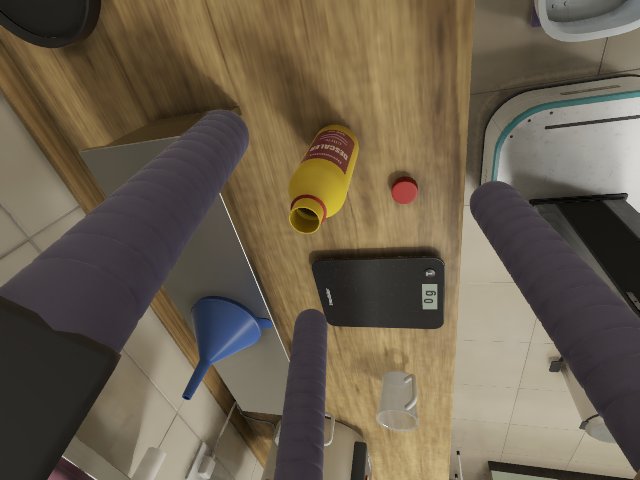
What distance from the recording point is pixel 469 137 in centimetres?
124.1

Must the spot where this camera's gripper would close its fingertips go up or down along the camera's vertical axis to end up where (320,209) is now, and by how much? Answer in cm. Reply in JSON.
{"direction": "up", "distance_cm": 2.2}

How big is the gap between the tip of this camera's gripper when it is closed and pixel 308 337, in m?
0.055

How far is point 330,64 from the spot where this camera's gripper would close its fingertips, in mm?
323

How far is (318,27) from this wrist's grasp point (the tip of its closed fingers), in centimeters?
33.0

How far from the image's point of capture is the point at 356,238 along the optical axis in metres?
0.536

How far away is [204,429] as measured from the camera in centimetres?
86.0

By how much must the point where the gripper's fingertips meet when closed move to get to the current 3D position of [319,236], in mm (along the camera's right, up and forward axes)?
(-10, -1, 408)

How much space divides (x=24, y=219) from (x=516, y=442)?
3128 millimetres

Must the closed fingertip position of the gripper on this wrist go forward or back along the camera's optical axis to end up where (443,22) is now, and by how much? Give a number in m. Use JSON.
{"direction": "forward", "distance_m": 0.206}

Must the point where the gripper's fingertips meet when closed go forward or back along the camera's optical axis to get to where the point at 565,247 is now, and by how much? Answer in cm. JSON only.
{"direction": "back", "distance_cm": 5.4}

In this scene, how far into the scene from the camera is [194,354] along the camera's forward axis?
81.6cm

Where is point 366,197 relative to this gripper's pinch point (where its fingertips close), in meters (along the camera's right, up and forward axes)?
(0.060, 0.056, 0.347)

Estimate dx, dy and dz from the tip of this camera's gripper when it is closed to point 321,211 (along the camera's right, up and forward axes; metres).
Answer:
(-0.008, 0.020, 0.165)

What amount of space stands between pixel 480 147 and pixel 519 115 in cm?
31.2

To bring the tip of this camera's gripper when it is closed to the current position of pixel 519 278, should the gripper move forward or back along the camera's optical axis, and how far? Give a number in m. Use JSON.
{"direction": "back", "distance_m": 0.050}

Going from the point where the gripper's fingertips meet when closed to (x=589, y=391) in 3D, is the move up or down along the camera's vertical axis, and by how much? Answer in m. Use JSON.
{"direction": "down", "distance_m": 0.037}

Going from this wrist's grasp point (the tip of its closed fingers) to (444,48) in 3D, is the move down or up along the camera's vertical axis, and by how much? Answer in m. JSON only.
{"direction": "up", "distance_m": 0.204}

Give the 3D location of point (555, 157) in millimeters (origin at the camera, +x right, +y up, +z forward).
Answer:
(706, 247, 981)

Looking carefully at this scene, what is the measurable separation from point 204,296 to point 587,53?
1325 mm
